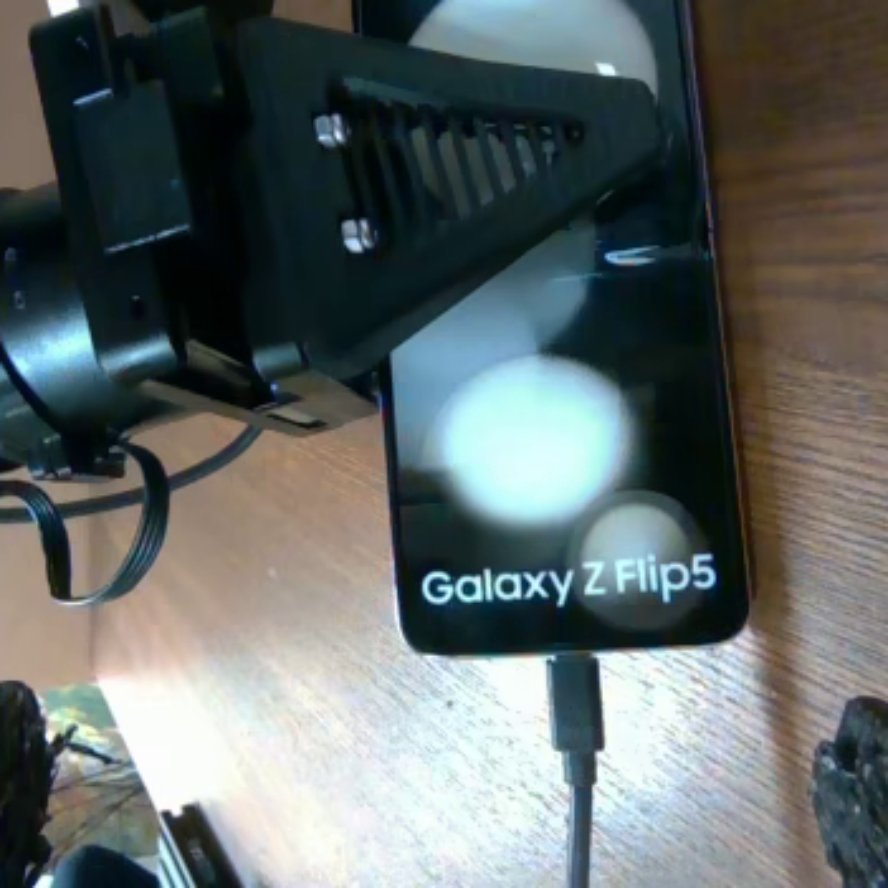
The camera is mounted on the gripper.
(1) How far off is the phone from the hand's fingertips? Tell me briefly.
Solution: Around 77mm, I'd say.
